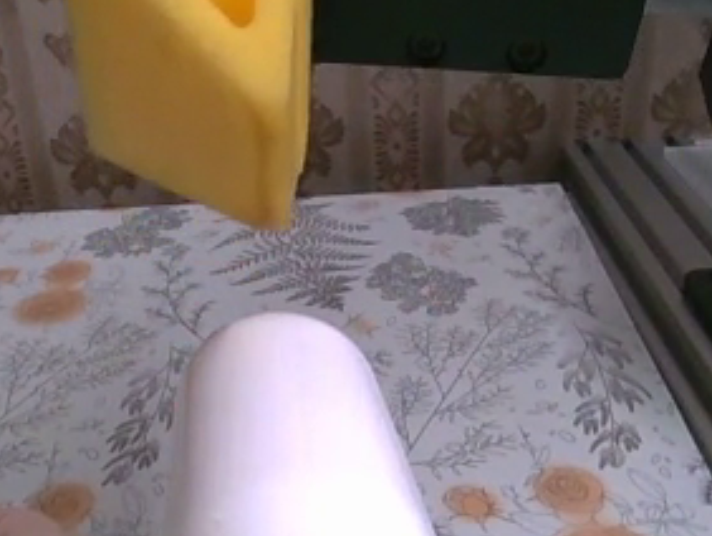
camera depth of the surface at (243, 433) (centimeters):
7.7
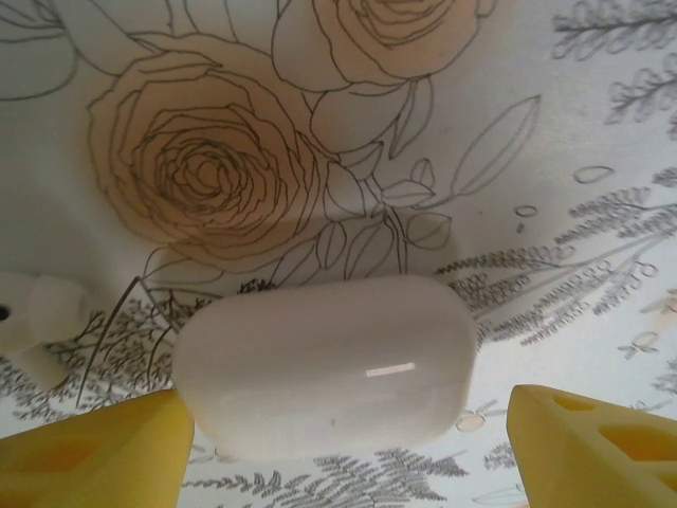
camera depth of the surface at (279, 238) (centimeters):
8.0
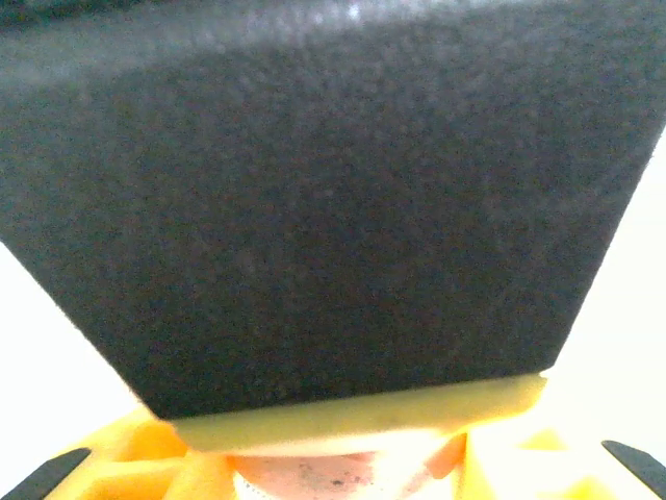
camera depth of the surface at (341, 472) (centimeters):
6.7
